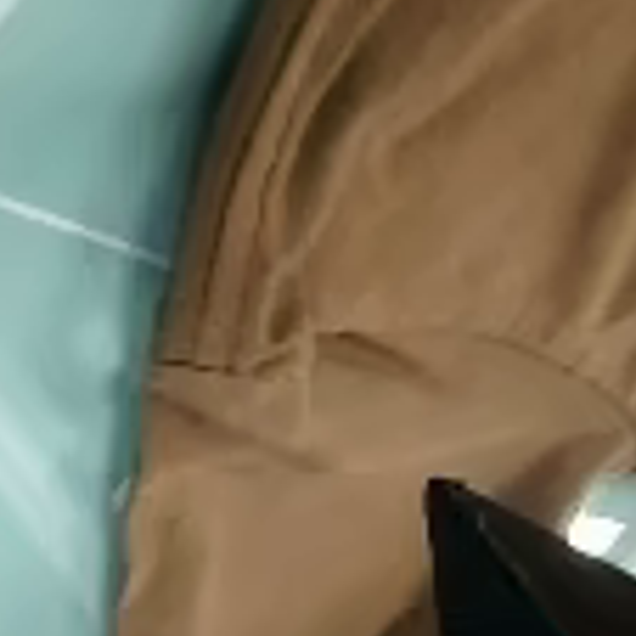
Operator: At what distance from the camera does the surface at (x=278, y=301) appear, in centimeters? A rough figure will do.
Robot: 23
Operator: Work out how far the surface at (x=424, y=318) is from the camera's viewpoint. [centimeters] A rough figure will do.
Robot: 27
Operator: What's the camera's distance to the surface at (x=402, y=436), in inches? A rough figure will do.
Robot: 12
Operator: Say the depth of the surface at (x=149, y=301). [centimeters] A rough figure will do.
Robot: 21
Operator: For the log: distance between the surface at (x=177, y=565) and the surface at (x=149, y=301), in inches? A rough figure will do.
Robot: 3
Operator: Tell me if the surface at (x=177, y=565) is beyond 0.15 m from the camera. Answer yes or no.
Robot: yes
